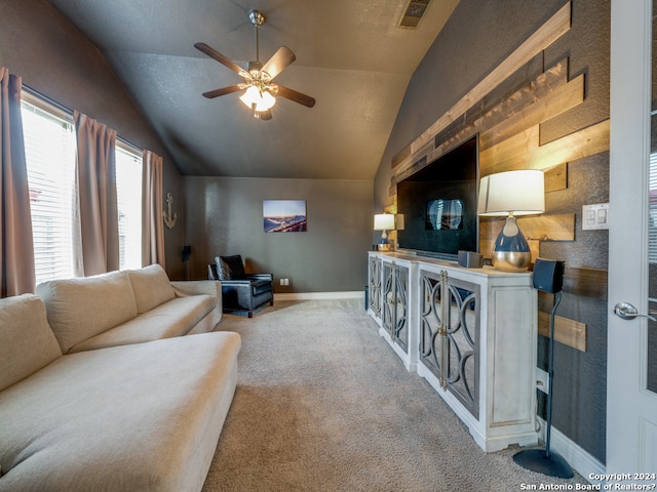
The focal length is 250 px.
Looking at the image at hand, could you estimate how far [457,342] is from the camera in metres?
1.61

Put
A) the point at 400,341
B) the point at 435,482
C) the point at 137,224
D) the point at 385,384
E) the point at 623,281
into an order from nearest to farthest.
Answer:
1. the point at 623,281
2. the point at 435,482
3. the point at 385,384
4. the point at 400,341
5. the point at 137,224

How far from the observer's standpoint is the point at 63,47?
226 centimetres

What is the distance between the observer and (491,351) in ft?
4.45

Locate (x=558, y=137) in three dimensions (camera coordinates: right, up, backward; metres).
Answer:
(1.25, 0.59, -1.35)

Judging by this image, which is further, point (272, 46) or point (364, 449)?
point (272, 46)

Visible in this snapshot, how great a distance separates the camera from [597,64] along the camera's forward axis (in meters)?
1.16

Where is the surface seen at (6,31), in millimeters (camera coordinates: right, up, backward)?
(-2298, 1535, -1777)

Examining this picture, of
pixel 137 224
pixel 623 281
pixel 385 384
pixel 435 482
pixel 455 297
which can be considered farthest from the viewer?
pixel 137 224

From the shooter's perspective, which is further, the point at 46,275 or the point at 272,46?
the point at 272,46

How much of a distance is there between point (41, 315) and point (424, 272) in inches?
99.1

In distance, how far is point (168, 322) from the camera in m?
2.12

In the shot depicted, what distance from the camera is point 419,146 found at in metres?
2.98

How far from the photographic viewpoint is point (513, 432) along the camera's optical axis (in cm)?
138

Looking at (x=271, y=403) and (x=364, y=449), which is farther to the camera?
(x=271, y=403)

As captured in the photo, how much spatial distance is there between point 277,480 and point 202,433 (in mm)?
456

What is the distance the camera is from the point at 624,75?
99 centimetres

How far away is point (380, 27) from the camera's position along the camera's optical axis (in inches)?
97.8

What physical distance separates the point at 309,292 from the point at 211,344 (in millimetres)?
3387

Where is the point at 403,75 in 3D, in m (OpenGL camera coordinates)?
(0.95, 2.15, -3.13)

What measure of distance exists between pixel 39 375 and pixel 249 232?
147 inches

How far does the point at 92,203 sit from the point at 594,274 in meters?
3.78

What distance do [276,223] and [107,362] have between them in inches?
144
